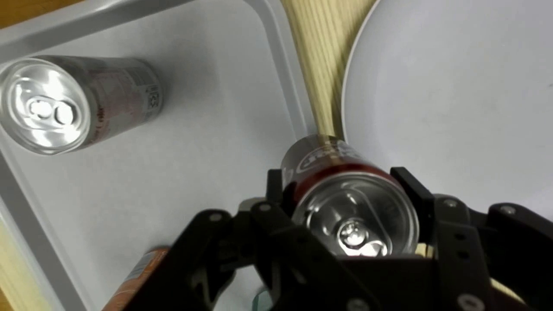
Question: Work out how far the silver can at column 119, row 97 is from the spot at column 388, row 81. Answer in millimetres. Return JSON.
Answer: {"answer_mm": 205}

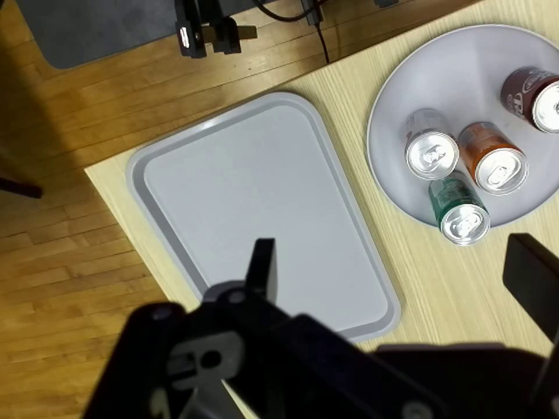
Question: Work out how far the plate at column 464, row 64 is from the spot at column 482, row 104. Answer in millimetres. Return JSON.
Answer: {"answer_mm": 55}

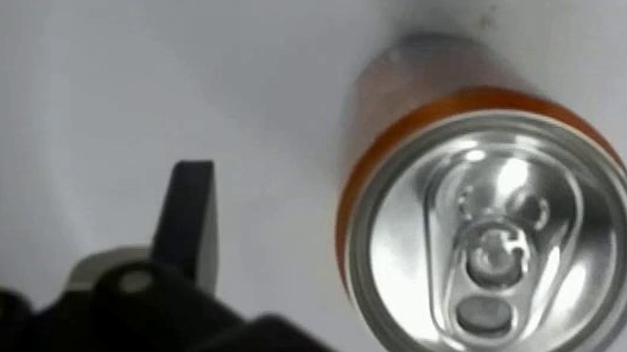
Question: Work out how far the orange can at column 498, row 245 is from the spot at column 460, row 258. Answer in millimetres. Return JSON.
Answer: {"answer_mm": 7}

